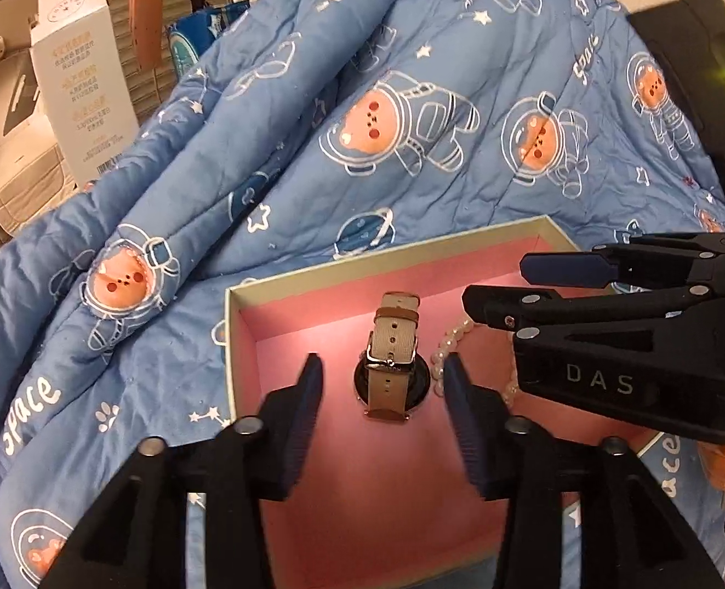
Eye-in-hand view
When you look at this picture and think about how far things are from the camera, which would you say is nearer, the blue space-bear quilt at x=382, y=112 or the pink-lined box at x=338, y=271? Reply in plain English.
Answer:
Checking the blue space-bear quilt at x=382, y=112 against the pink-lined box at x=338, y=271, the one with less depth is the pink-lined box.
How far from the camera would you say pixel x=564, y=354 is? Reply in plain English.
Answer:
Seen from the camera, pixel x=564, y=354 lies at a depth of 6.9 cm.
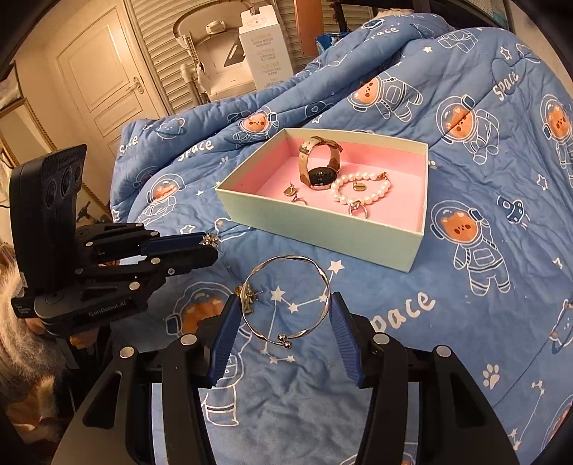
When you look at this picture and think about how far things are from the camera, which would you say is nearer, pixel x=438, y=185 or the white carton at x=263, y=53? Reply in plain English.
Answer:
Checking pixel x=438, y=185 against the white carton at x=263, y=53, the one with less depth is pixel x=438, y=185.
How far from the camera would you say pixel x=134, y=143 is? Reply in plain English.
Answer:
Seen from the camera, pixel x=134, y=143 lies at a depth of 31.0 cm.
